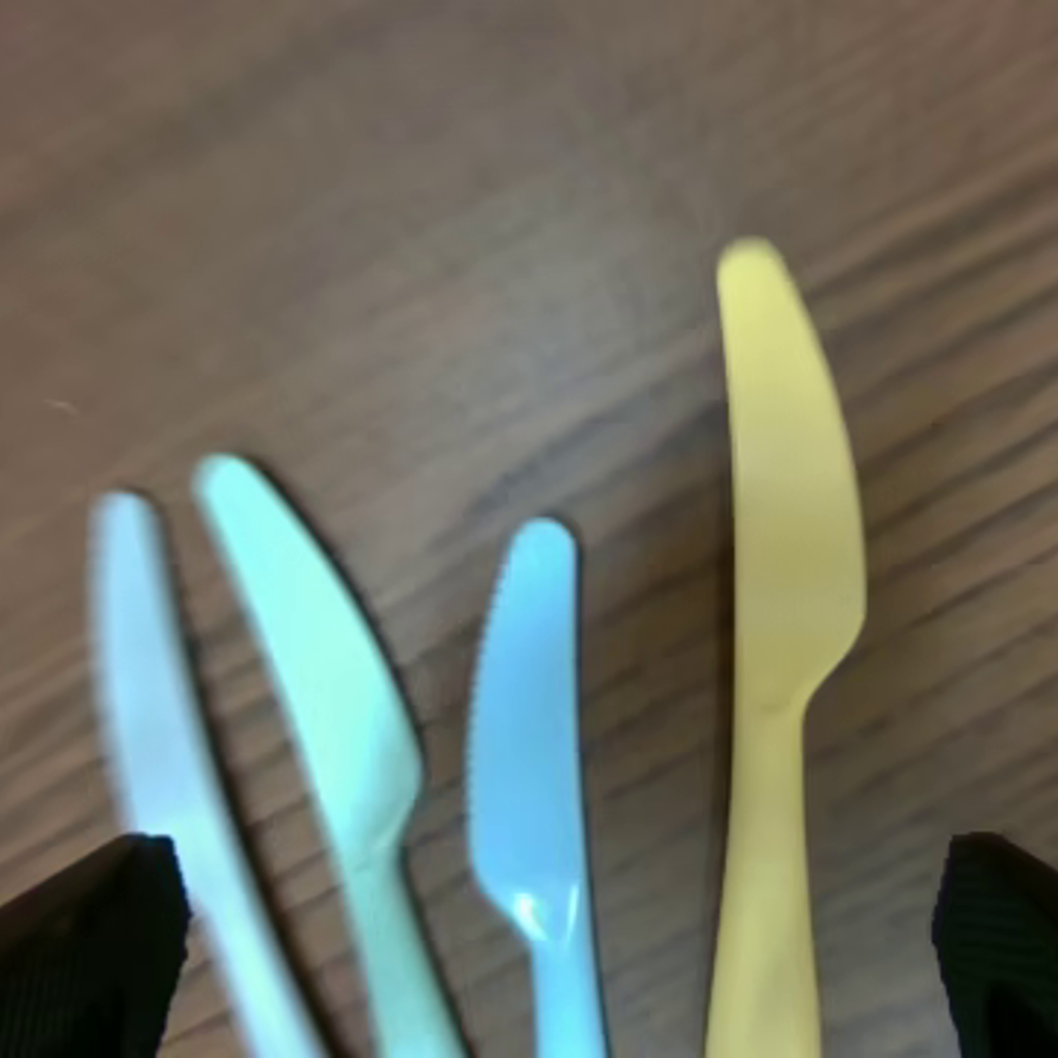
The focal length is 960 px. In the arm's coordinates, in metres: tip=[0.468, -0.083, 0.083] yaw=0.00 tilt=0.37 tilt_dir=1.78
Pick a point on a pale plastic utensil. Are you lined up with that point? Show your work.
Pale plastic utensil: pixel (527, 739)
Going straight down, the gripper lands at: (584, 679)
Offset right in the image ≈ -0.011 m
Offset up in the image ≈ -0.011 m
Image right, in the arm's axes = (cos(yaw), sin(yaw)) = (cos(0.00), sin(0.00)) = (1.000, 0.000)
Image up, in the arm's axes = (-sin(yaw), cos(yaw)) = (0.000, 1.000)
Move = offset right * image right + offset up * image up = -0.011 * (1.000, 0.000) + (-0.011) * (0.000, 1.000) = (-0.011, -0.011) m
Target = tip + move = (0.468, -0.083) + (-0.011, -0.011) = (0.457, -0.094) m
Distance to move = sqrt((-0.011)^2 + (-0.011)^2) = 0.016 m
Lined up (within 0.02 m)? 0.016 < 0.02, so yes
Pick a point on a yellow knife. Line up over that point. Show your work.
Yellow knife: pixel (800, 586)
Going straight down, the gripper lands at: (584, 679)
Offset right in the image ≈ 0.039 m
Offset up in the image ≈ 0.019 m
Image right, in the arm's axes = (cos(yaw), sin(yaw)) = (cos(0.00), sin(0.00)) = (1.000, 0.000)
Image up, in the arm's axes = (-sin(yaw), cos(yaw)) = (0.000, 1.000)
Move = offset right * image right + offset up * image up = 0.039 * (1.000, 0.000) + 0.019 * (0.000, 1.000) = (0.039, 0.019) m
Target = tip + move = (0.468, -0.083) + (0.039, 0.019) = (0.507, -0.064) m
Distance to move = sqrt(0.039^2 + 0.019^2) = 0.043 m
Lined up already (within 0.02 m)? 0.043 >= 0.02, so no
